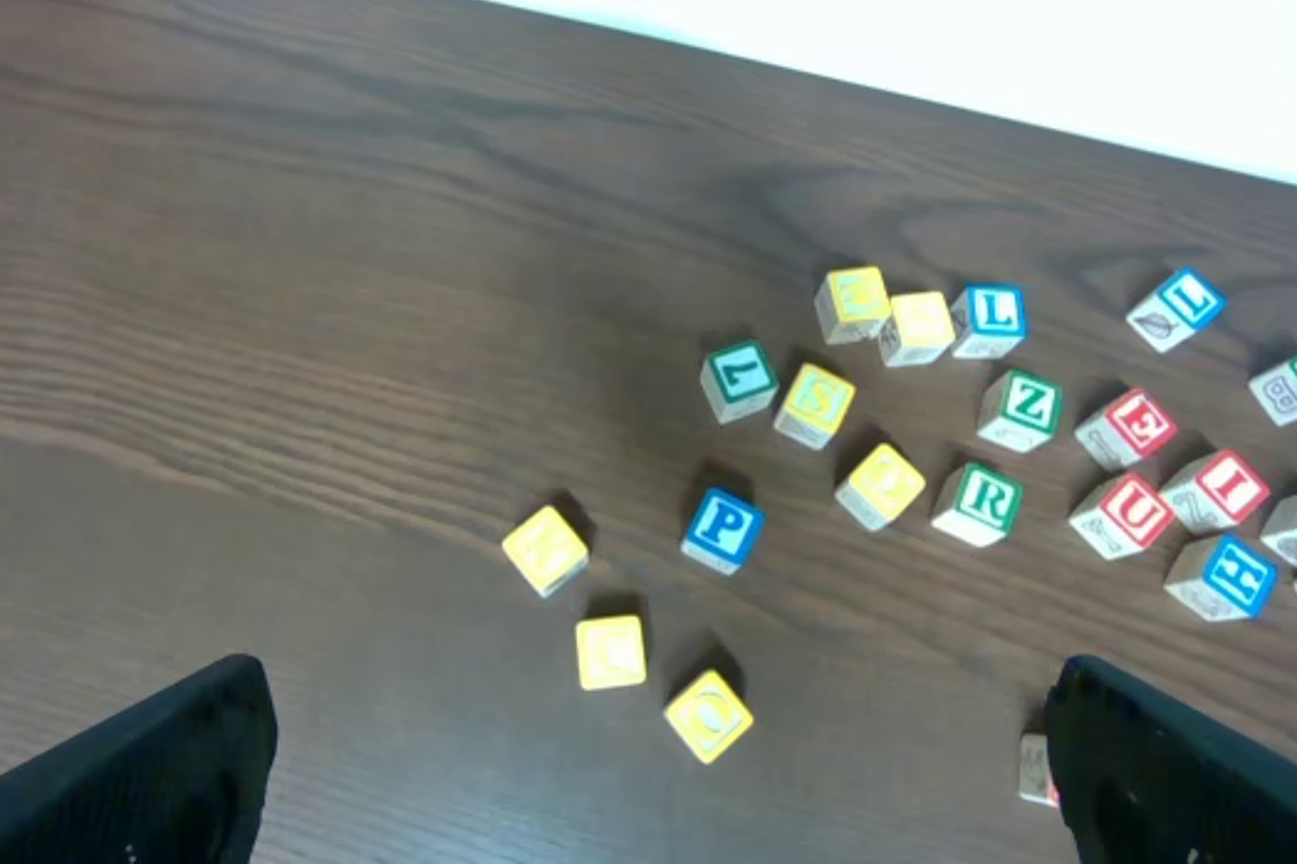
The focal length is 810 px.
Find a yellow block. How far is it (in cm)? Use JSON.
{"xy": [612, 667], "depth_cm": 36.9}
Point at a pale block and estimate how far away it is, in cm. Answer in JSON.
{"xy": [850, 303], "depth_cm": 43.7}
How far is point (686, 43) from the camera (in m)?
0.53
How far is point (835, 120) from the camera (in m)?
0.52
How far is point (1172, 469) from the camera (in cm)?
44.8
